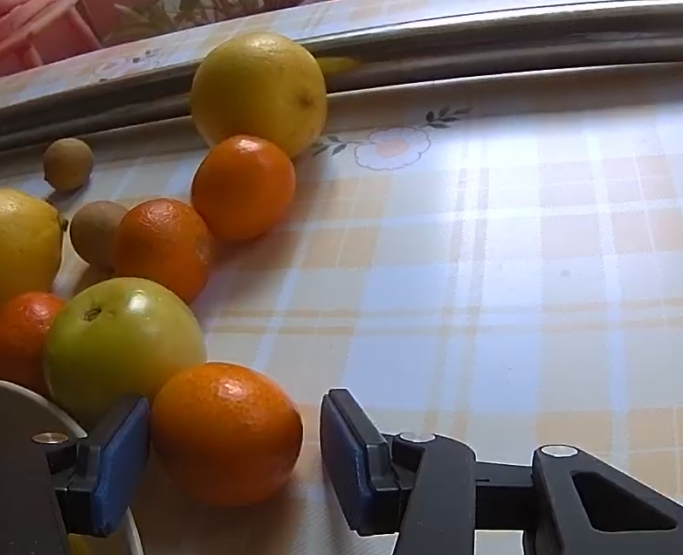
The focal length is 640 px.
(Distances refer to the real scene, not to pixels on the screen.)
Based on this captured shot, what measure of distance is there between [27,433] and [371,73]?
0.206 metres

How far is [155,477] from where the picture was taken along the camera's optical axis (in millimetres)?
175

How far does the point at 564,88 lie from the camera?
25.9 centimetres

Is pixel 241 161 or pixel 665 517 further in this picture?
pixel 241 161

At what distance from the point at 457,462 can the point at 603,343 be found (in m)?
0.095

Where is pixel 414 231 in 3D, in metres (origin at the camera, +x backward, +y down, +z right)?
(-0.224, -0.016, 0.025)

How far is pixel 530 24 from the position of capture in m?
0.257

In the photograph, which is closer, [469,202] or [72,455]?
[72,455]

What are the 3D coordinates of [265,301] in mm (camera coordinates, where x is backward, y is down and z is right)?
(-218, 8, -25)

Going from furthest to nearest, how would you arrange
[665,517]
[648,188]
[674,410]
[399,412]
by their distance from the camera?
1. [648,188]
2. [399,412]
3. [674,410]
4. [665,517]

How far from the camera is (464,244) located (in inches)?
8.37

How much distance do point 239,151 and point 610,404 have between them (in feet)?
0.490

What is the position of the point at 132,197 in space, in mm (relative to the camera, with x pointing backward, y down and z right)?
(-290, -37, -96)

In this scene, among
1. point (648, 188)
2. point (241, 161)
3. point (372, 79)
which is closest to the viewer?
point (648, 188)

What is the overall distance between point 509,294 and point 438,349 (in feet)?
0.092

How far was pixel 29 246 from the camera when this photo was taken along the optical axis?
226 mm

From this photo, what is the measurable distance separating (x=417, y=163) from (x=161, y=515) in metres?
0.158

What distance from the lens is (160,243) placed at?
0.206m

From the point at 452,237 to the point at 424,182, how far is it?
33 millimetres

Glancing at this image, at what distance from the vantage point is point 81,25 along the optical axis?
2.926 ft

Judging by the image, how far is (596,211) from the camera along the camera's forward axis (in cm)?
20.5

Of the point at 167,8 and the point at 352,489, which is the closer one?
the point at 352,489

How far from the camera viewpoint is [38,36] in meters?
0.856
